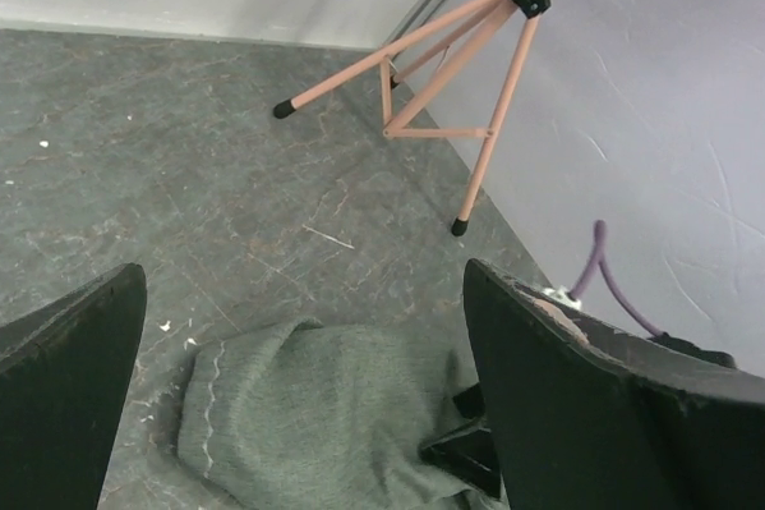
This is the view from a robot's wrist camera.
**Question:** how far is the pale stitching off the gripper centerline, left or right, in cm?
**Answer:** Left: 6.7 cm

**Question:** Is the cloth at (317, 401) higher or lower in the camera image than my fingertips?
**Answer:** Lower

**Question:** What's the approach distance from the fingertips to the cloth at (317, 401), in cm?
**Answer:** 7.8 cm

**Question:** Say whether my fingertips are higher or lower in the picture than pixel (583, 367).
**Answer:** Higher

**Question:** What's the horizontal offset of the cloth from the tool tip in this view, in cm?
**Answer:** Right: 0.9 cm

